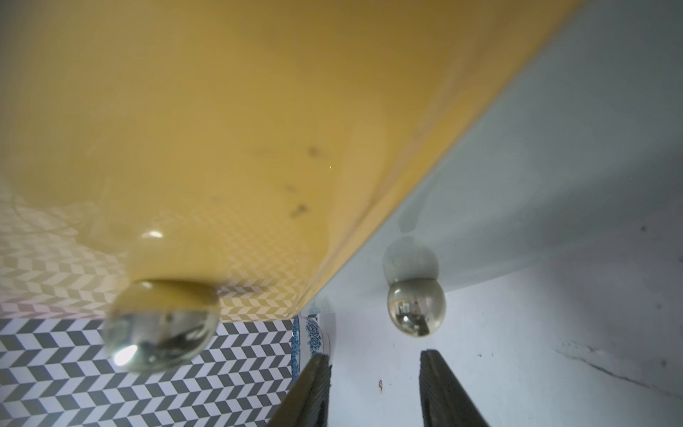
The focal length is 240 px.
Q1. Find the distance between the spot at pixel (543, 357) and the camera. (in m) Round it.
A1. 0.10 metres

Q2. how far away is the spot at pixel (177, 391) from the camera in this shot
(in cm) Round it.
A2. 48 centimetres

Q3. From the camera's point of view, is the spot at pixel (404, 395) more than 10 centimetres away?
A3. Yep

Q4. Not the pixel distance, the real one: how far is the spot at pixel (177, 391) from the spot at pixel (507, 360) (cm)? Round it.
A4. 62 centimetres

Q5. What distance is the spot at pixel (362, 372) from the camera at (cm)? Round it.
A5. 24 centimetres

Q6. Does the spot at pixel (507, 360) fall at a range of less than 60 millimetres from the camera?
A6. Nope

